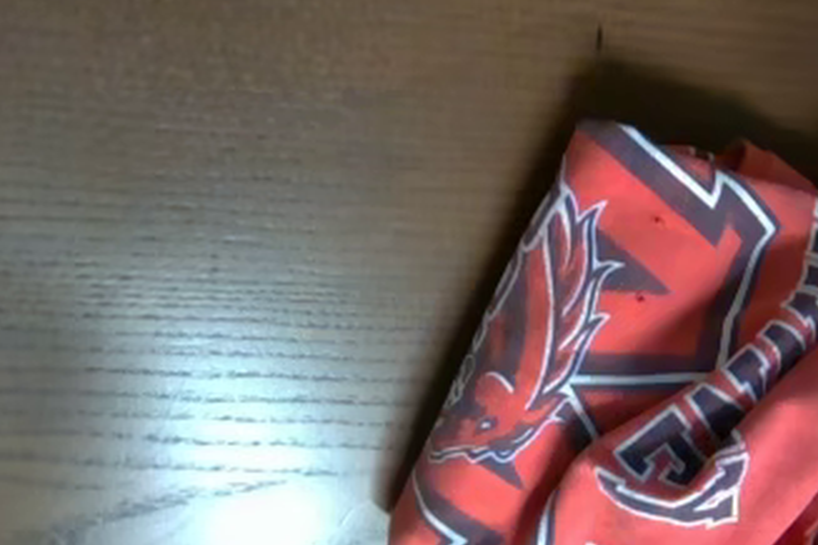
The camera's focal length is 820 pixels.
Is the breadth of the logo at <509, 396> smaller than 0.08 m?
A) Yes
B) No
A
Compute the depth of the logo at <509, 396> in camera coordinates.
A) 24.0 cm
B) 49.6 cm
A
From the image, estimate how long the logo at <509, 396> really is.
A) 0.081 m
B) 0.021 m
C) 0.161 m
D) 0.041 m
A
